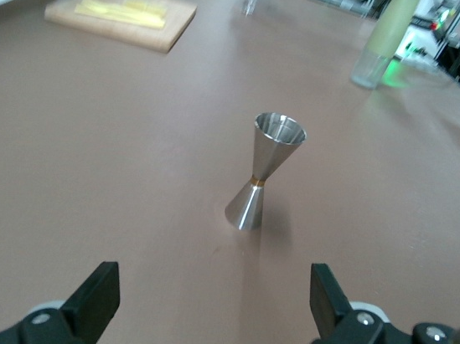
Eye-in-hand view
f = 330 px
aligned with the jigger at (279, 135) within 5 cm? No
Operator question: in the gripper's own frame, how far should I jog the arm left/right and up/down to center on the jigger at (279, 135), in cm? Right 5.0 cm, up 6.1 cm
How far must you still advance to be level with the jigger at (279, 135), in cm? 14.2 cm
